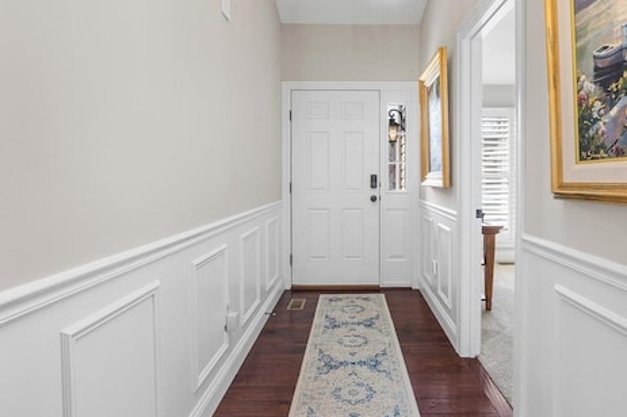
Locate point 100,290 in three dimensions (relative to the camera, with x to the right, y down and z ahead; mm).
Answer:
(-555, 213, 1118)

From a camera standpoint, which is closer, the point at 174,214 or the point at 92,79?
the point at 92,79

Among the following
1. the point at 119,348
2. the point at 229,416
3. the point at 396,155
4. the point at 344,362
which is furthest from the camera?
the point at 396,155

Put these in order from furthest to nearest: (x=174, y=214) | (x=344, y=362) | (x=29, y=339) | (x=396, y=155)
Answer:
(x=396, y=155)
(x=344, y=362)
(x=174, y=214)
(x=29, y=339)

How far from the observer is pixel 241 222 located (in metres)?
2.38

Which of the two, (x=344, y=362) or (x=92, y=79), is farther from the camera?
(x=344, y=362)

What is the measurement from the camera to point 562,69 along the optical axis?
3.57ft

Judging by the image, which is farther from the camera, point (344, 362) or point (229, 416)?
point (344, 362)

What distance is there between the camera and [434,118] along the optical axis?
286 cm

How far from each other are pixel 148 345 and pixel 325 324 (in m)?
1.73

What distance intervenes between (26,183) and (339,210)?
10.1ft

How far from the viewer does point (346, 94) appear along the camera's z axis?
3.70m

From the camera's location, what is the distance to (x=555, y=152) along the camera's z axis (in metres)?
1.14

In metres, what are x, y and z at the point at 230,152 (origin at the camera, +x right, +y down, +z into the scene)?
(-0.44, -0.31, 2.17)

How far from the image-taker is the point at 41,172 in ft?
2.96

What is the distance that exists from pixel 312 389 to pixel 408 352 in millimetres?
690

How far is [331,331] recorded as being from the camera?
2.81 meters

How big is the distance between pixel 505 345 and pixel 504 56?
3.08 meters

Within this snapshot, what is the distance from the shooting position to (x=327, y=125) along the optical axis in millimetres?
3745

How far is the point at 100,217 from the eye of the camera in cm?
110

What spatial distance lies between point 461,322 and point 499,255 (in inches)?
112

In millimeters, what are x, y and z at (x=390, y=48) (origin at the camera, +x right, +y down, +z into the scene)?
(763, -1572, 3625)

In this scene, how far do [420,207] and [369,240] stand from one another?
601 millimetres
